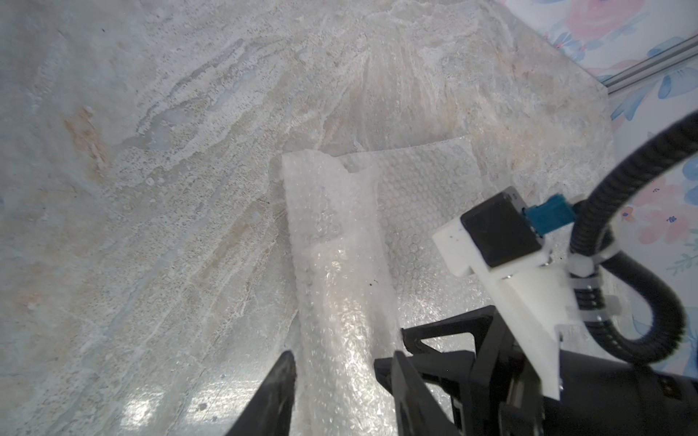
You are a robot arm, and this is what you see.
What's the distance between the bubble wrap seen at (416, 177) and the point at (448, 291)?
around 0.143 m
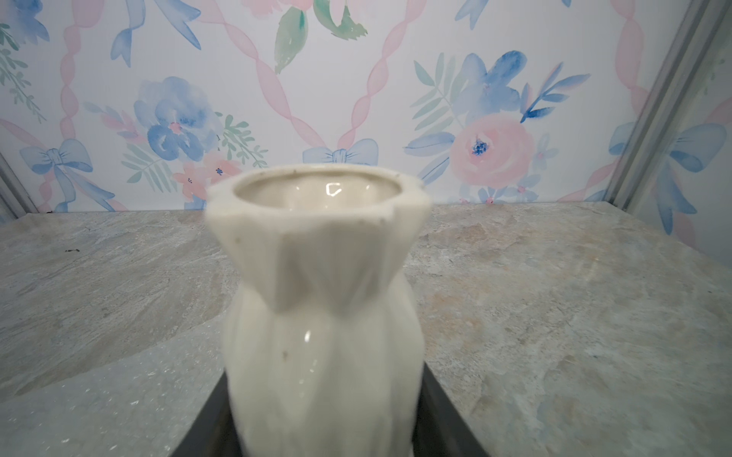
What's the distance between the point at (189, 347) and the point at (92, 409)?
around 0.071 m
